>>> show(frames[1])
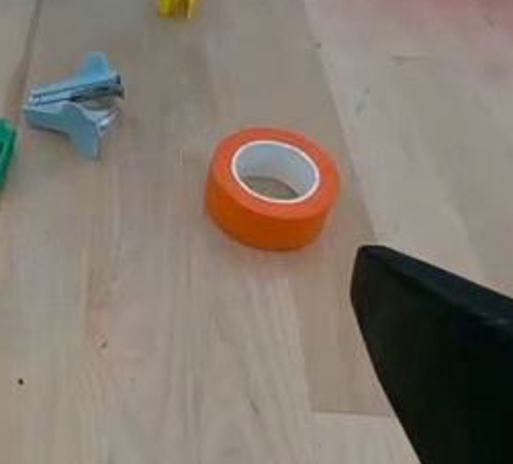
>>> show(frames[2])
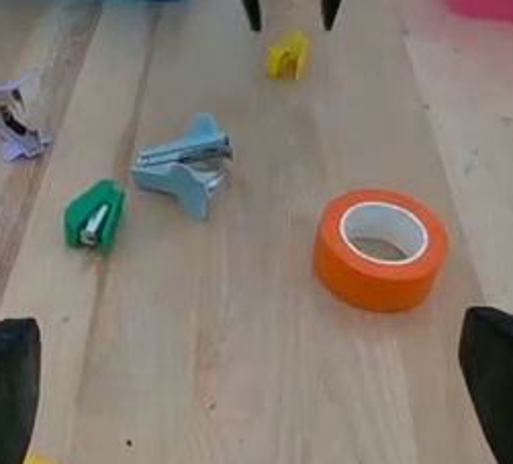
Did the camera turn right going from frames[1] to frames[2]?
no
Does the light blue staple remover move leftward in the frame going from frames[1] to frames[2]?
no
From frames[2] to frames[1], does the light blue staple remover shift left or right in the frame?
left
